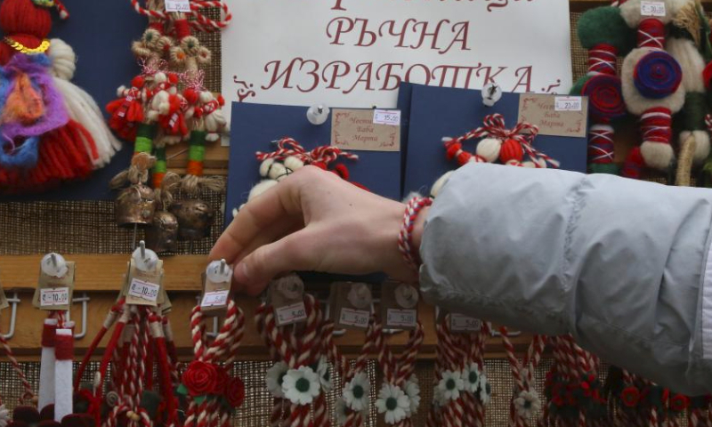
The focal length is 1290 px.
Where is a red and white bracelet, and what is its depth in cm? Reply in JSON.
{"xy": [408, 230], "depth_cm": 94.7}
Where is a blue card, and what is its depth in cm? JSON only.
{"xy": [463, 120], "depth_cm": 118.9}
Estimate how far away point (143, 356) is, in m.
1.04
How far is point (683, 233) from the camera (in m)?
0.86
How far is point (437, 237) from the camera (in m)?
0.90
